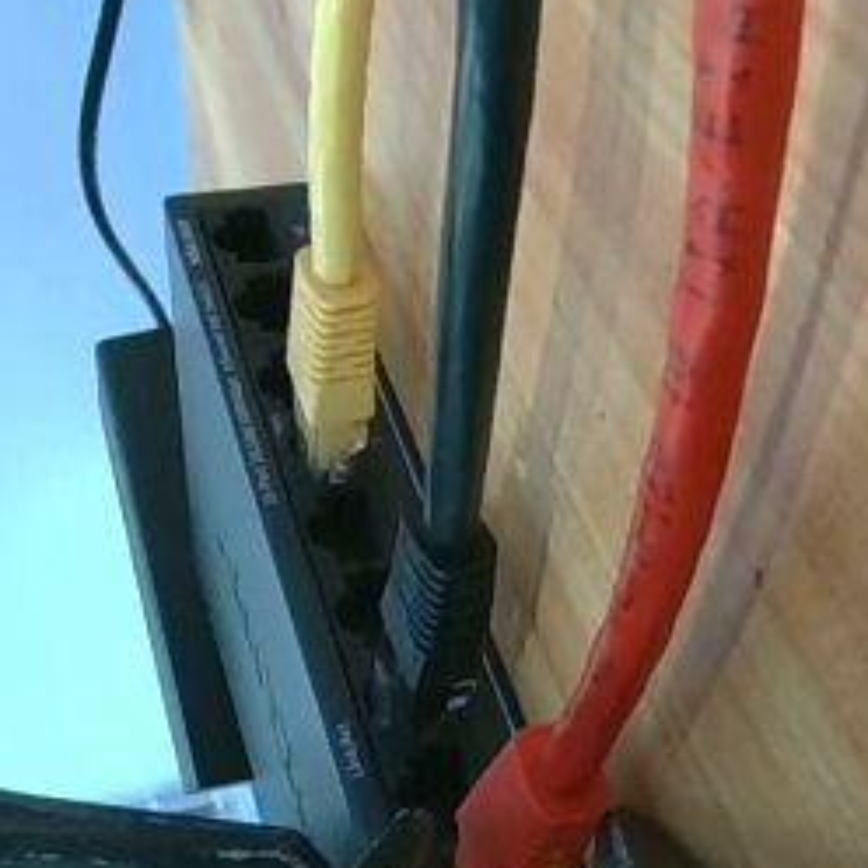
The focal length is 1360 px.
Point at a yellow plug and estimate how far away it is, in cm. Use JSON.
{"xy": [334, 316], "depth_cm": 16.9}
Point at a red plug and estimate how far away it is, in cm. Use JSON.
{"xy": [523, 834], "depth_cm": 13.8}
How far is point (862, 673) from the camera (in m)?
0.096
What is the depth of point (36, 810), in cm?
18.0
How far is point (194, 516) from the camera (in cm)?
28.1
